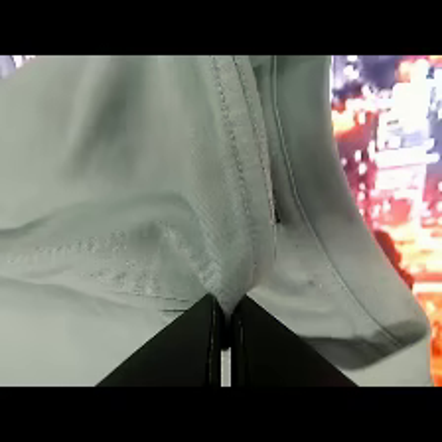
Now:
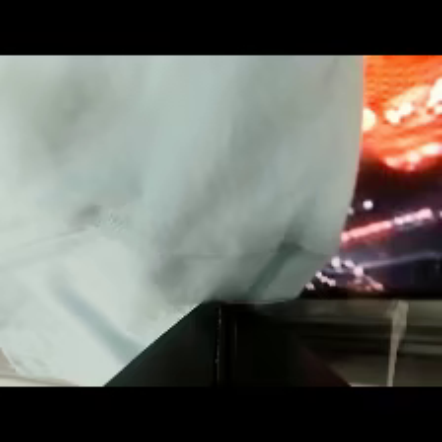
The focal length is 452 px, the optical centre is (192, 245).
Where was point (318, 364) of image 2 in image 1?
on the gripper
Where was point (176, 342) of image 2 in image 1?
on the gripper
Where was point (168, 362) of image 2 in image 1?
on the gripper
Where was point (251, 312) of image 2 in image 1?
on the gripper
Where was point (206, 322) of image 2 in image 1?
on the gripper
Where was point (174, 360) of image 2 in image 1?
on the gripper
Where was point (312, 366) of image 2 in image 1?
on the gripper
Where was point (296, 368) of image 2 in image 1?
on the gripper
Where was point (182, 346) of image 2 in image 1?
on the gripper
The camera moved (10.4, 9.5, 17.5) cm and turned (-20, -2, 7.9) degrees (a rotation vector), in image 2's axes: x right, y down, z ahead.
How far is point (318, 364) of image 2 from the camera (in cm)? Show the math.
Match in image 1: it moves with the camera, so can't triangulate
Depth ≈ 11.3 cm
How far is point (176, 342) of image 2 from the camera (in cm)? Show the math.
Match in image 1: it moves with the camera, so can't triangulate
Depth ≈ 12.5 cm
